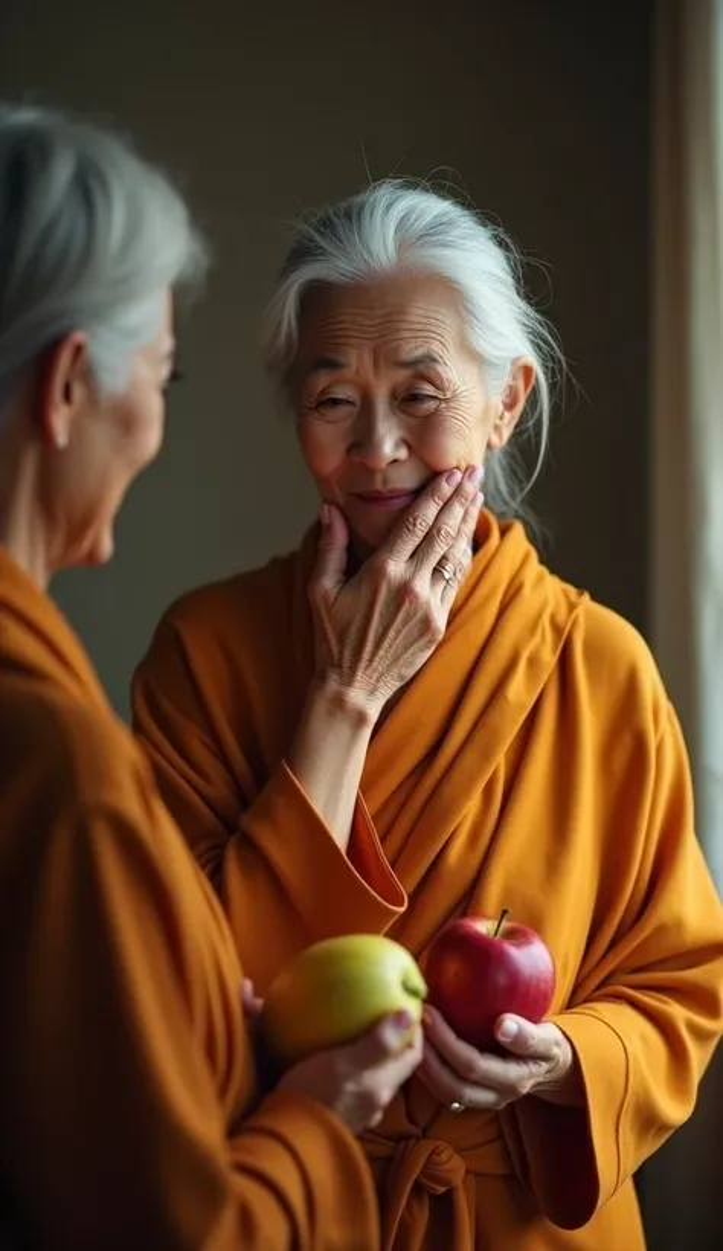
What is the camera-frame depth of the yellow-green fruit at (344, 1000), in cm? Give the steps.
Edge pixels: (261, 1024), (421, 972)
Real span parallel to the image plane ≈ 12.1 cm
Apparent span = √((421 - 261)² + (1024 - 972)²) = 168 px
Focal length ≈ 1400 px
Distance = focal length · real span / apparent span = 1400 · 12.1 / 168 = 100.8 cm
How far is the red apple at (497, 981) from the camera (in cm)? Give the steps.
Edge pixels: (489, 918), (489, 1051)
Real span parallel to the image plane ≈ 10.9 cm
Apparent span = 1051 - 918 = 133 px
Distance = focal length · real span / apparent span = 1400 · 10.9 / 133 = 114.7 cm
